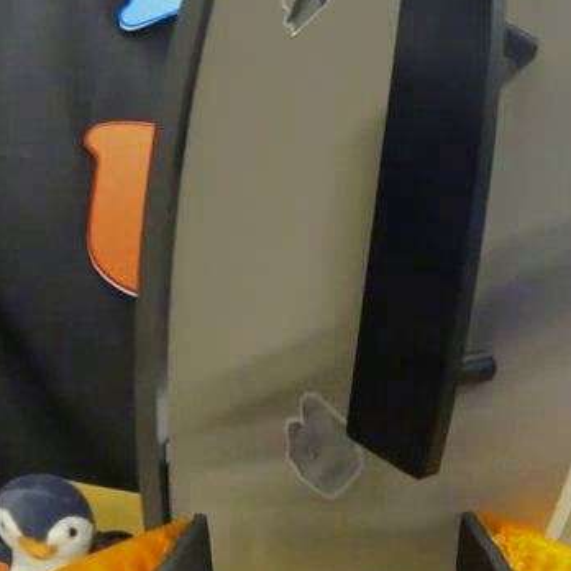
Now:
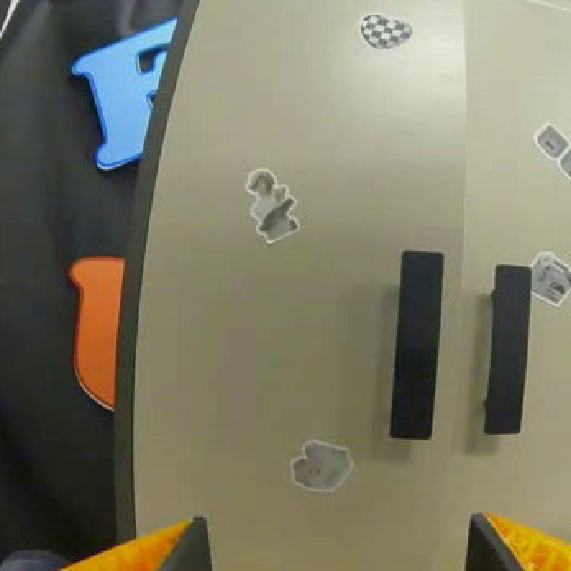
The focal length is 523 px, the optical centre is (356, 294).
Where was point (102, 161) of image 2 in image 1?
[126, 22]
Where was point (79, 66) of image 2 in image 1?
out of view
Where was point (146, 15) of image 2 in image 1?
out of view
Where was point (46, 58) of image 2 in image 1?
out of view
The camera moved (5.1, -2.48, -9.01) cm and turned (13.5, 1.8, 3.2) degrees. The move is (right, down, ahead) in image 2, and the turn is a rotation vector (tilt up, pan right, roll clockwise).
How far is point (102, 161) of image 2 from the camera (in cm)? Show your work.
In image 1: (126, 22)
Lens distortion: too large to triangulate
Depth by eye ≈ 84.8 cm
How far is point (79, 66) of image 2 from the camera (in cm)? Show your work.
In image 1: out of view, so can't triangulate
Depth by eye ≈ 84.9 cm
